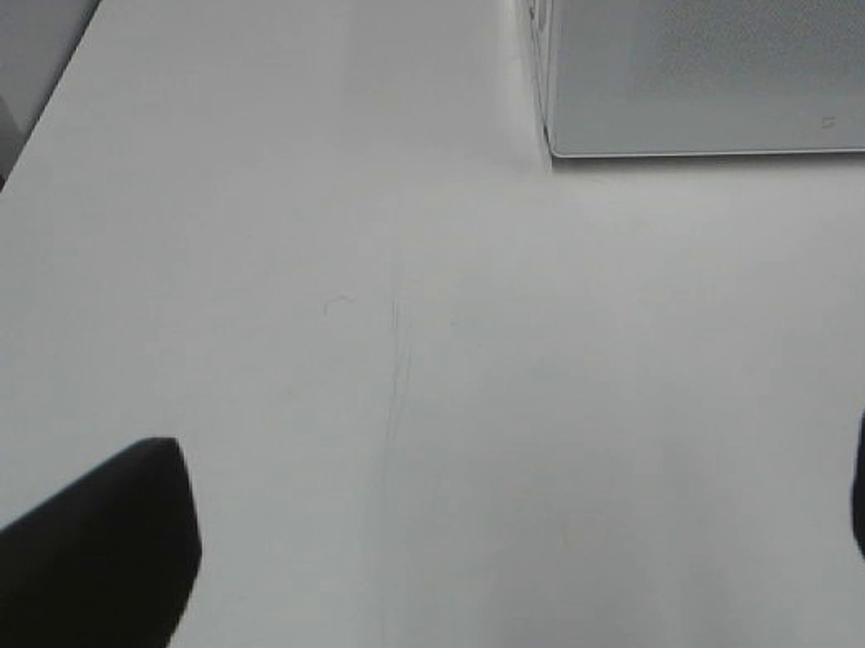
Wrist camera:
### Along the tool's pointing axis, how far past the tip is the microwave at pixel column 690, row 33, in cm? Roughly is fine. Spell it out.
Thirty-nine centimetres.

### Vertically, in the gripper's view, how far is the microwave from the jaws' center line, in cm? Roughly is fine. Spell it out.
Up by four centimetres.

### State the lateral offset of the microwave with respect to the gripper tips. Report lengths in cm. Roughly is fine. Spell it out.
Right by ten centimetres.

